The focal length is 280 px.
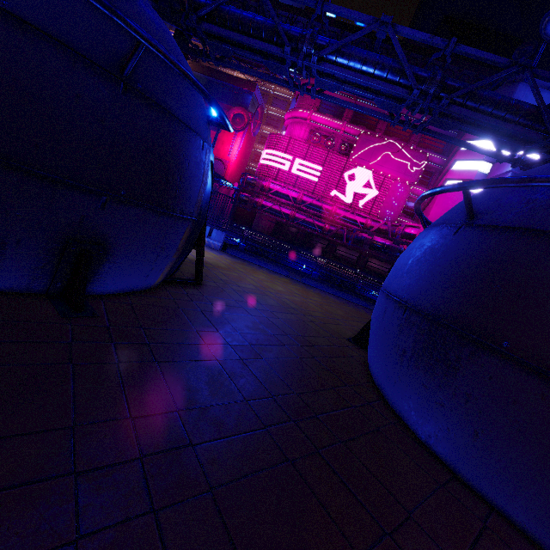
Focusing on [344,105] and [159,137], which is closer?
[159,137]

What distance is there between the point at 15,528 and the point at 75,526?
0.96 ft

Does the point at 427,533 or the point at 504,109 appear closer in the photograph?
the point at 427,533

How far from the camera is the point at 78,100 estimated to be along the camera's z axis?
3.36m

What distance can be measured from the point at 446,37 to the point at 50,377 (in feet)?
277

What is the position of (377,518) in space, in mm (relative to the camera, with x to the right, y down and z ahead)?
(933, 2213, 2498)

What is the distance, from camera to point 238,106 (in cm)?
4859

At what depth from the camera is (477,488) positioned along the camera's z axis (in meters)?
3.33

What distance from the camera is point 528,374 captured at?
9.55ft

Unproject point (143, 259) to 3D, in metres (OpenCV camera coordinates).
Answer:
(-2.33, -0.28, 4.85)

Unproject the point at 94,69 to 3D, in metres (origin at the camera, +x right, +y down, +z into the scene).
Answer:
(-2.27, -2.58, 3.45)

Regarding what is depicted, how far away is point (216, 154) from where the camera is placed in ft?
163

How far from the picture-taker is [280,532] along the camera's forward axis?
6.81ft

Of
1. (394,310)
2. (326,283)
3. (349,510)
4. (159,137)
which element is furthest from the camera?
(326,283)

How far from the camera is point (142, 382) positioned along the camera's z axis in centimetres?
306

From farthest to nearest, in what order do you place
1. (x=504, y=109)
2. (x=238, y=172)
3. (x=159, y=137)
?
(x=238, y=172), (x=504, y=109), (x=159, y=137)

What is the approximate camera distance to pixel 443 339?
3730mm

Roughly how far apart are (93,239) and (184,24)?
11.8m

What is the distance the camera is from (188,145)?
16.0ft

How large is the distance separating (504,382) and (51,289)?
598 cm

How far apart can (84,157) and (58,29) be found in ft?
4.55

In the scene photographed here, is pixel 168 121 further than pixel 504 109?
No

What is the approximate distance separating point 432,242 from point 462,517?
372 centimetres
